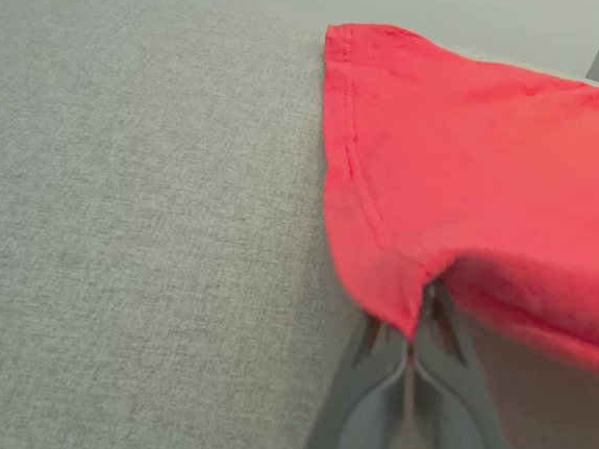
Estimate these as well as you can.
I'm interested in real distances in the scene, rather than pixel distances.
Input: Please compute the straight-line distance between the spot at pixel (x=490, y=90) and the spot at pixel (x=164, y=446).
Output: Around 28.3 cm.
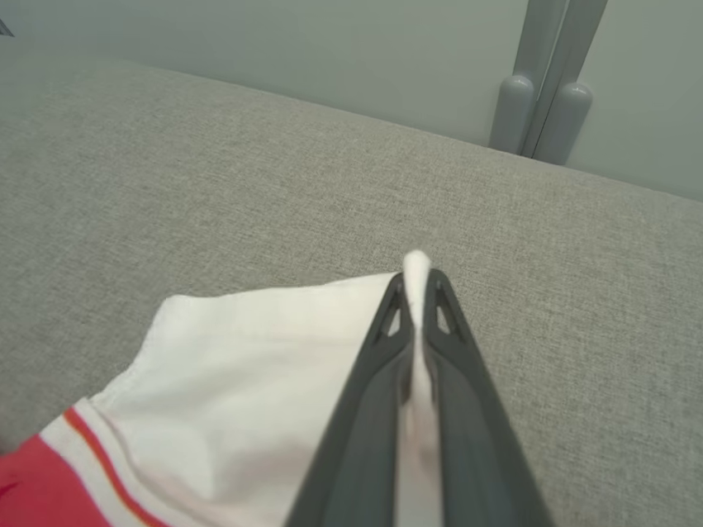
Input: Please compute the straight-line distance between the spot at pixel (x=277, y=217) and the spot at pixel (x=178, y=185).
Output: Around 5.8 cm.
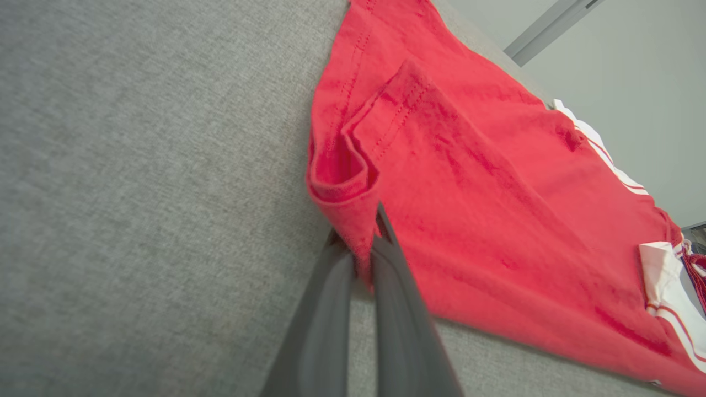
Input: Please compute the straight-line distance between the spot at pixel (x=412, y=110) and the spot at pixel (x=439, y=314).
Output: Around 10.3 cm.
